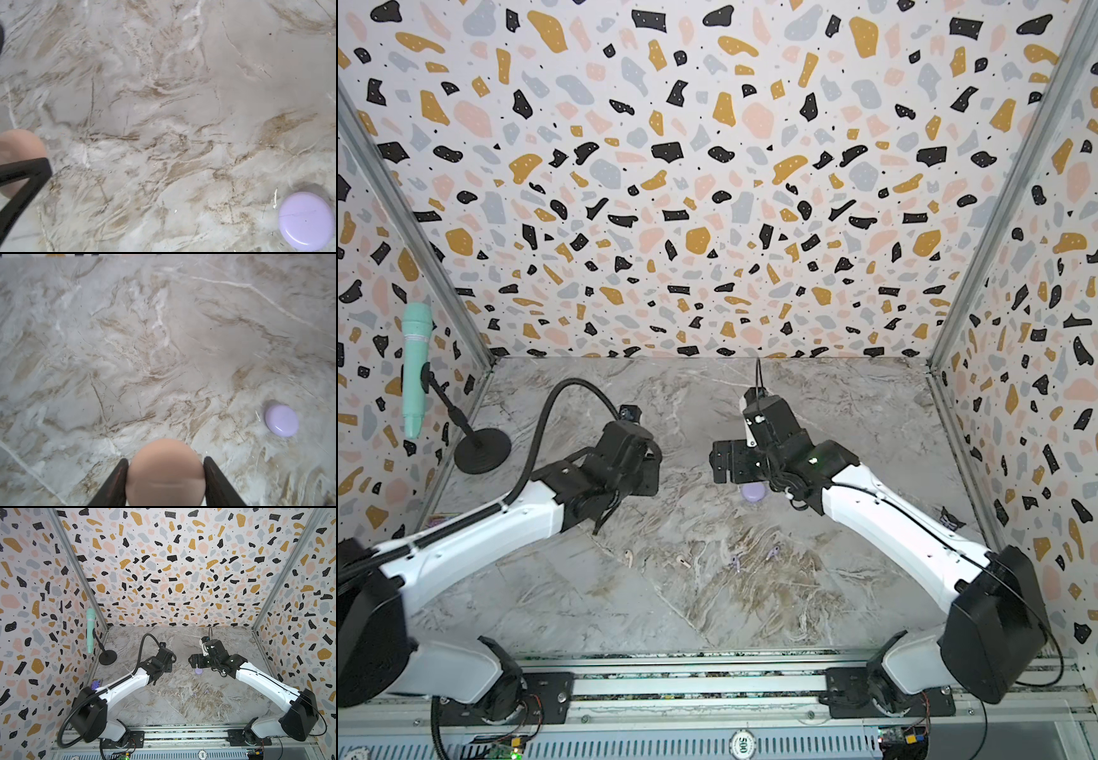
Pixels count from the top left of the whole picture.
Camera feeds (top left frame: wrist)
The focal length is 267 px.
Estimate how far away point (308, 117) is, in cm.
28.5
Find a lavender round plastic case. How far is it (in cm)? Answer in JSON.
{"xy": [306, 222], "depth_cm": 24.2}
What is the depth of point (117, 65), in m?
0.383
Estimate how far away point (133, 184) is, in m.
0.327
